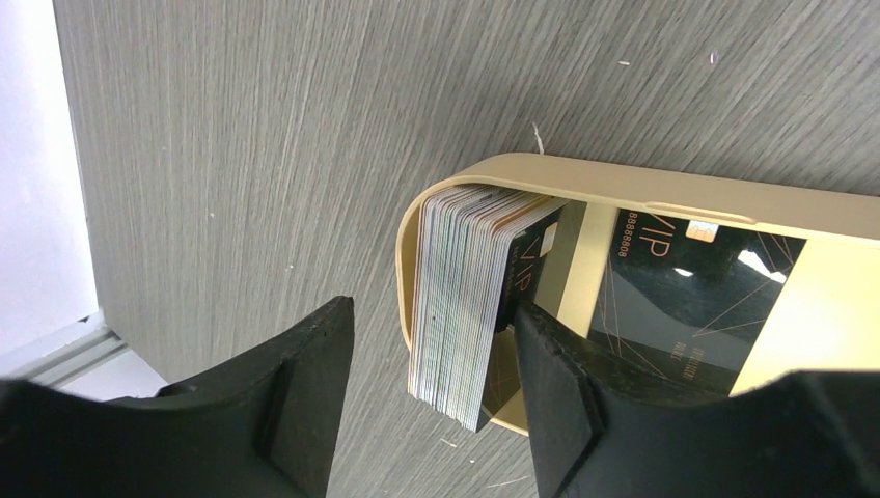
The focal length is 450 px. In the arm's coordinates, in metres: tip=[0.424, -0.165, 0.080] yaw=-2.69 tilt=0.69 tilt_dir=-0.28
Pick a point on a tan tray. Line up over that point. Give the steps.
Tan tray: pixel (829, 217)
Where the gripper would land: (432, 305)
Gap right in the picture ≈ 0.098 m
Gap up in the picture ≈ 0.039 m
Picture right, in the arm's axes = (cos(yaw), sin(yaw)) = (cos(-2.69), sin(-2.69)) = (-0.900, -0.436)
Picture up, in the arm's axes = (-sin(yaw), cos(yaw)) = (0.436, -0.900)
Move = gap right · picture right + gap up · picture up = 0.098 · (-0.900, -0.436) + 0.039 · (0.436, -0.900) = (-0.071, -0.078) m
Goal = tip + move = (0.424, -0.165) + (-0.071, -0.078) = (0.353, -0.243) m
Length of the move = √((-0.071)² + (-0.078)²) = 0.105 m
Already lined up (within 0.02 m)? 0.105 ≥ 0.02, so no
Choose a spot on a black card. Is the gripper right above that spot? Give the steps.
Black card: pixel (697, 274)
Where the gripper would land: (432, 305)
Gap right in the picture ≈ 0.074 m
Gap up in the picture ≈ 0.006 m
Picture right, in the arm's axes = (cos(yaw), sin(yaw)) = (cos(-2.69), sin(-2.69)) = (-0.900, -0.436)
Picture up, in the arm's axes = (-sin(yaw), cos(yaw)) = (0.436, -0.900)
Move = gap right · picture right + gap up · picture up = 0.074 · (-0.900, -0.436) + 0.006 · (0.436, -0.900) = (-0.064, -0.038) m
Goal = tip + move = (0.424, -0.165) + (-0.064, -0.038) = (0.360, -0.203) m
Length of the move = √((-0.064)² + (-0.038)²) = 0.074 m
Lined up (within 0.02 m)? 0.074 ≥ 0.02, so no
